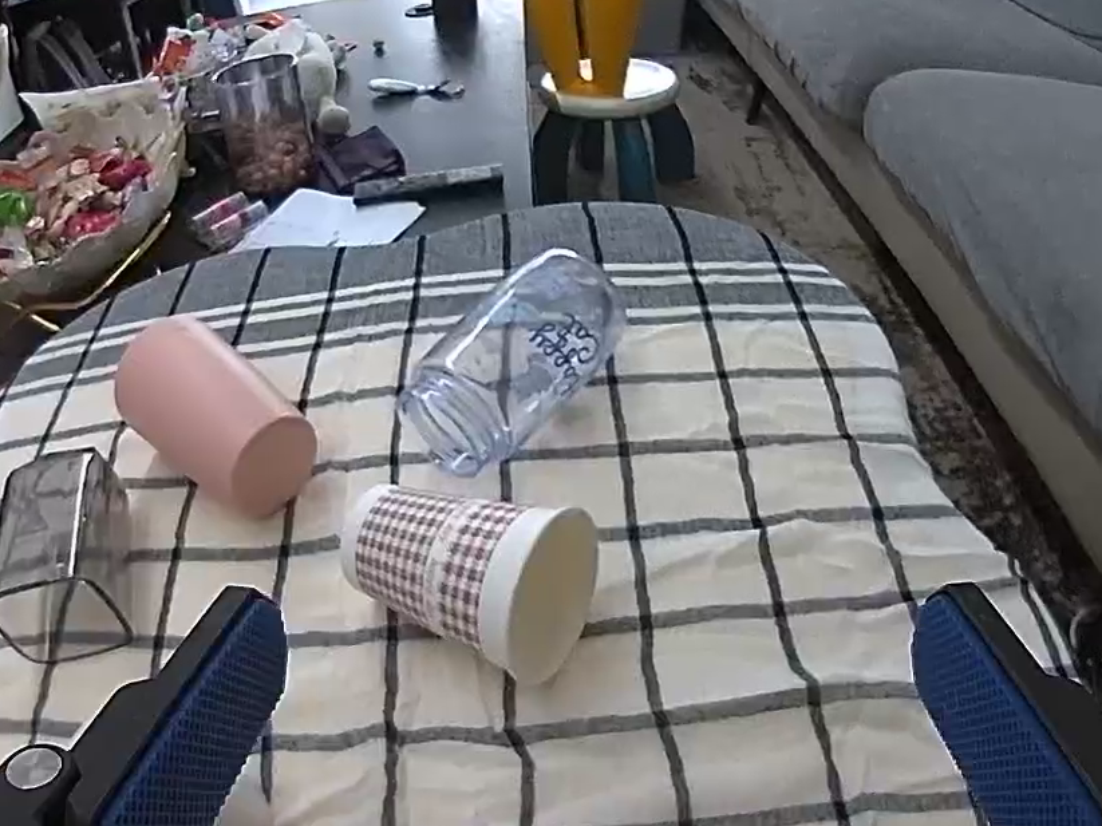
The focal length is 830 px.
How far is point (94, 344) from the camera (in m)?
0.51
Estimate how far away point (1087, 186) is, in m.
0.79
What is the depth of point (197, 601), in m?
0.35
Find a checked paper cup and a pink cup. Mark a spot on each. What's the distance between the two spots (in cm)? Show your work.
Checked paper cup: at (501, 579), depth ≈ 28.9 cm
Pink cup: at (188, 391), depth ≈ 37.7 cm
Gap in the image plane ≈ 18.2 cm
Depth gap = 37.7 - 28.9 = 8.8 cm
Distance = √(gap in the image plane² + depth gap²) = √(18.2² + 8.8²) = 20.2 cm
